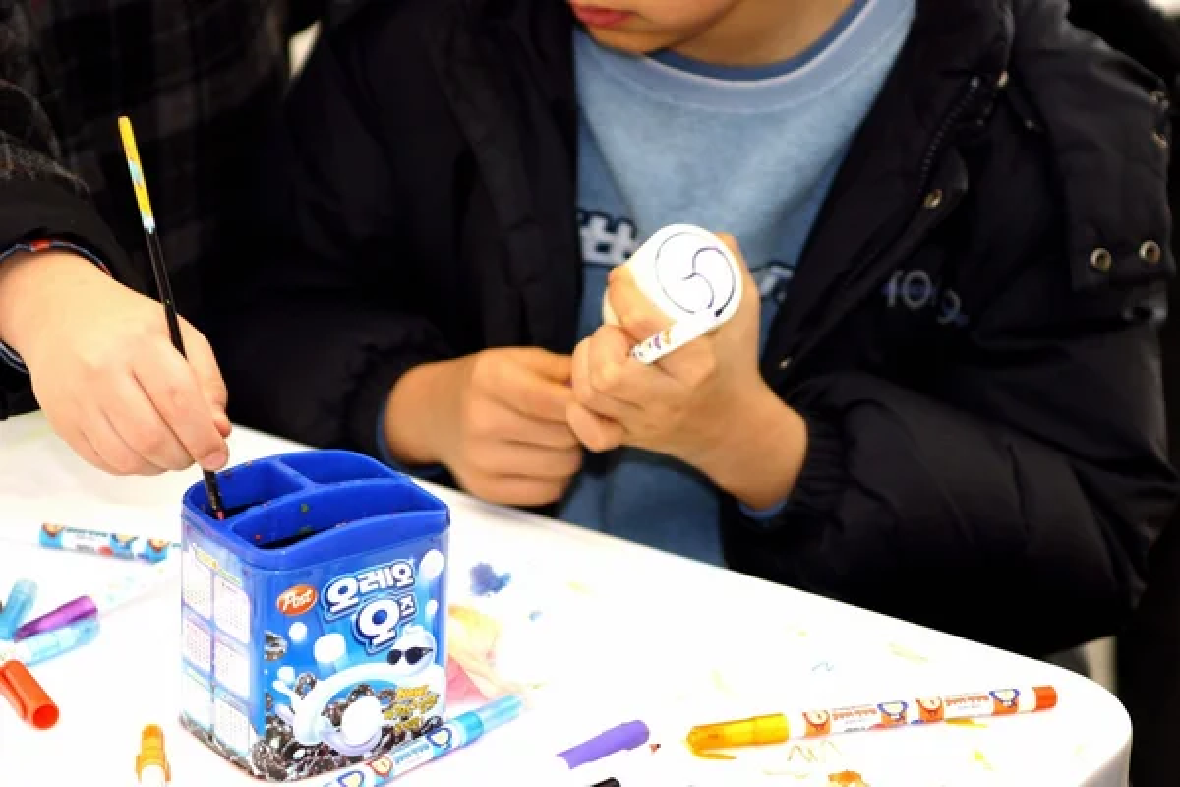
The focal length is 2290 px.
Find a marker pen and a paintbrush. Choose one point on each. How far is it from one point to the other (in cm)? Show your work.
Marker pen: at (874, 715), depth ≈ 90.6 cm
Paintbrush: at (162, 274), depth ≈ 87.1 cm
Offset across the image ≈ 32.5 cm
Depth offset = 90.6 − 87.1 = 3.5 cm
Straight-line distance = √(offset across the image² + depth offset²) = √(32.5² + 3.5²) = 32.7 cm
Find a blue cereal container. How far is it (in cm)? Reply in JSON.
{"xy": [311, 612], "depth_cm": 84.0}
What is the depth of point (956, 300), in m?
1.26
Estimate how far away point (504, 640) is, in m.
0.96
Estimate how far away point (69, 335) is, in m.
0.96
